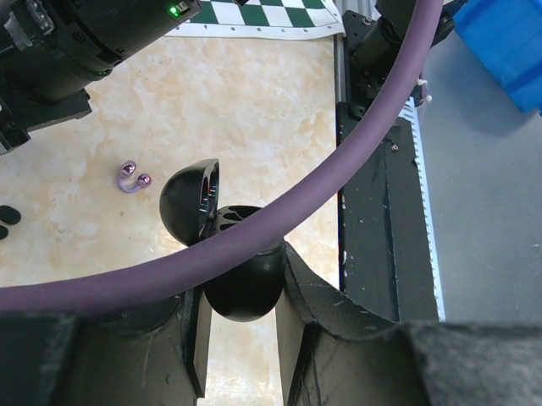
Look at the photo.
Input: I need the actual distance from the surface at 522,57 to the surface at 13,189, not the on-screen one. Report lengths in cm. A rough figure will do. Tell me briefly.
Output: About 74 cm apart.
Input: I need the actual distance from the surface at 483,207 to the surface at 494,200, not the on-screen one. Report lengths in cm. A rough figure will do. Tell me briefly.
Output: About 3 cm apart.
Input: I need the actual distance from the surface at 447,207 to the surface at 129,98, not the on-screen one. Report lengths in cm. A rough figure will do. Tell me briefly.
Output: About 41 cm apart.
Input: Find how much deeper the surface at 483,207 is than the surface at 13,189 in this image. Report lengths in cm. A rough figure will do. Tell me briefly.
Output: Roughly 24 cm.
Input: The surface at 494,200 closer than 20 cm to the lens? Answer yes or no.
Output: no
Input: Compute the depth of the surface at 447,207 in camera coordinates. Report lengths in cm. A rough figure will do. Tell me briefly.
Output: 49 cm.
Input: The surface at 522,57 or the surface at 129,98, farther from camera? Answer in a sentence.
Output: The surface at 522,57 is farther.
